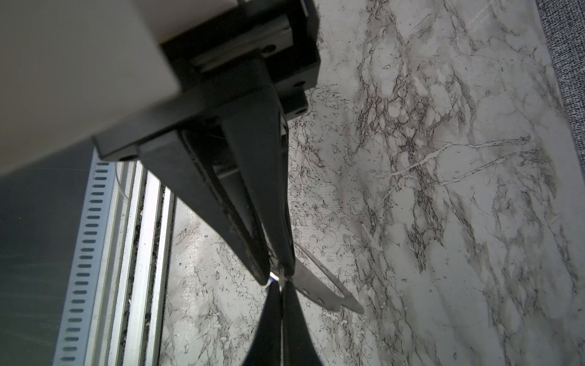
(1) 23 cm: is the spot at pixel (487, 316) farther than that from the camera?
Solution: Yes.
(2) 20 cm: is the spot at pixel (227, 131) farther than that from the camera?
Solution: No.
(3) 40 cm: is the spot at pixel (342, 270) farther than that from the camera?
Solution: No.
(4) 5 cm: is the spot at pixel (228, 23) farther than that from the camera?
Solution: Yes.
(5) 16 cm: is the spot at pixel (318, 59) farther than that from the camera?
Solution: No.
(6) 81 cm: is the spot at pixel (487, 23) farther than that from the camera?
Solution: No.
